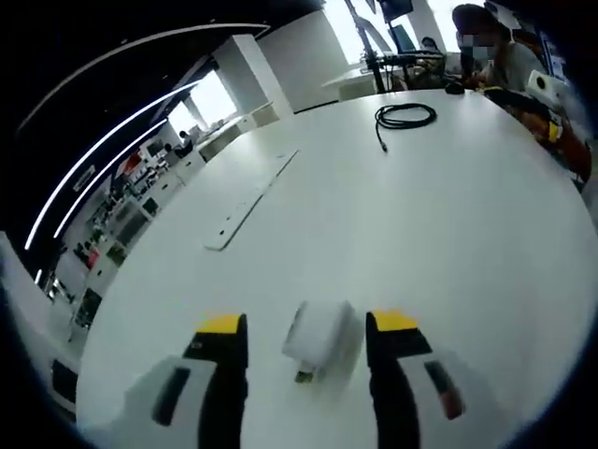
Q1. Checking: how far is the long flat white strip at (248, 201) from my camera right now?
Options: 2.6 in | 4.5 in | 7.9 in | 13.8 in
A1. 13.8 in

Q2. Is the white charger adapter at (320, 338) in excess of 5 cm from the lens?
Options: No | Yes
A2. Yes

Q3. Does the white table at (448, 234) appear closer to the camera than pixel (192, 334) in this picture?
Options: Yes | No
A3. Yes

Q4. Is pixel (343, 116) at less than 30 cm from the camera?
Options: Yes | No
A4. No

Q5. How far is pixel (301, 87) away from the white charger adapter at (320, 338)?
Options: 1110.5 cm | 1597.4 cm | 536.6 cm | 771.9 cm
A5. 536.6 cm

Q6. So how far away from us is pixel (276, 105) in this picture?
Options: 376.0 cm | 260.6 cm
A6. 376.0 cm

